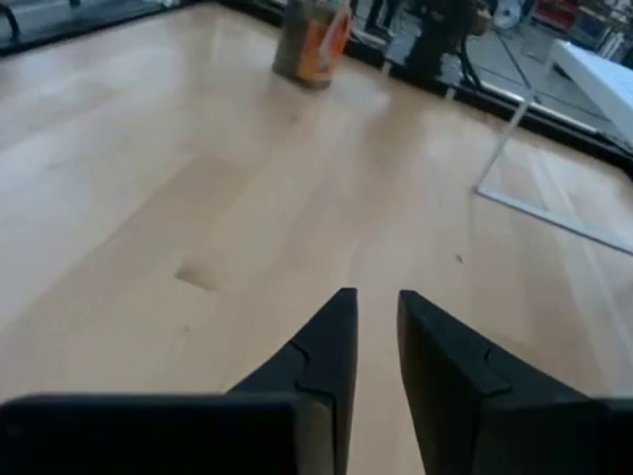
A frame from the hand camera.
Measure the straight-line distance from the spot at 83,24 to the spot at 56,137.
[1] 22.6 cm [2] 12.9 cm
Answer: 1
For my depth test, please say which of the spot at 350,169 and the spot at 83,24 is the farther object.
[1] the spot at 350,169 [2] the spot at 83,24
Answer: 2
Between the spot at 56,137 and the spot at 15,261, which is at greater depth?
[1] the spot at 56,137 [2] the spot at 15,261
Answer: 1
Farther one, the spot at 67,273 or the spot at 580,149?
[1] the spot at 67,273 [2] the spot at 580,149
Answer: 2
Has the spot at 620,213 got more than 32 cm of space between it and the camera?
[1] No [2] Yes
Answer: 2
